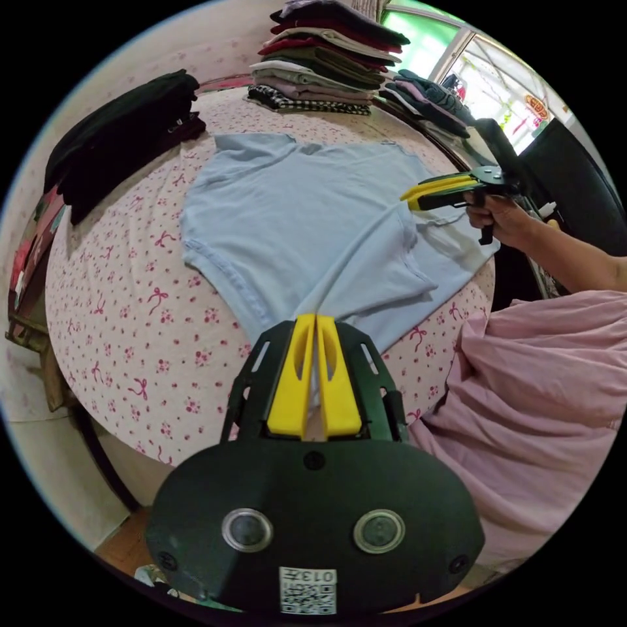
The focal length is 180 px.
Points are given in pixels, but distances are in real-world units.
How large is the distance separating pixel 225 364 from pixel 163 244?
16.5cm

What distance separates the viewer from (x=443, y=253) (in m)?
0.234

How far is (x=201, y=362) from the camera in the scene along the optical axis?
15.1 cm

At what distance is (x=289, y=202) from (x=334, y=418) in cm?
23.4

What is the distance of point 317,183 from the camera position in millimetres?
219

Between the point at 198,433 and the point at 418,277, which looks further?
the point at 418,277

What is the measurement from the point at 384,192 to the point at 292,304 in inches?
9.31

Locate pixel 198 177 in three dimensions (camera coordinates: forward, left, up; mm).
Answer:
(193, 174, 210)

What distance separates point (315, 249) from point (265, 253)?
0.054m

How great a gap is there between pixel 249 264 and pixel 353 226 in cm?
13.4

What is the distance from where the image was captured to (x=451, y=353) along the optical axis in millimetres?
202

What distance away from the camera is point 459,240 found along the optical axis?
0.837 feet

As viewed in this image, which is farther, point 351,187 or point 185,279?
point 351,187

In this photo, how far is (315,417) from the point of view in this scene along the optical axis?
0.525 feet

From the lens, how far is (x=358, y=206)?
0.722 ft

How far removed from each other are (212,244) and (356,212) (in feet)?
0.597

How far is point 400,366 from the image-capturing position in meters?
0.185

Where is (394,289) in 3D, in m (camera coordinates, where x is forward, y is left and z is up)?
(0.190, -0.087, 0.033)

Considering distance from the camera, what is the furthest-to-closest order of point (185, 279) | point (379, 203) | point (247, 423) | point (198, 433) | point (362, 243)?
point (379, 203), point (362, 243), point (185, 279), point (198, 433), point (247, 423)

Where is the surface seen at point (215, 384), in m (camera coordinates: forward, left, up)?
(0.149, 0.092, -0.060)

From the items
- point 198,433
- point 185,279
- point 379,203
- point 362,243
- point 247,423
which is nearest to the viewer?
point 247,423

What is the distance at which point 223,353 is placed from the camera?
156mm

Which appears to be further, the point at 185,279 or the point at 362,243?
the point at 362,243
